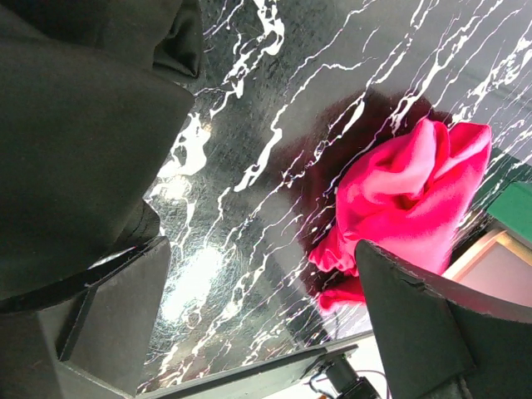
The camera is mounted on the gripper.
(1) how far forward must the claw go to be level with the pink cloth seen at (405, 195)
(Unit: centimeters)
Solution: 9.6 centimeters
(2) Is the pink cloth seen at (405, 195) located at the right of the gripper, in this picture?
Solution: Yes
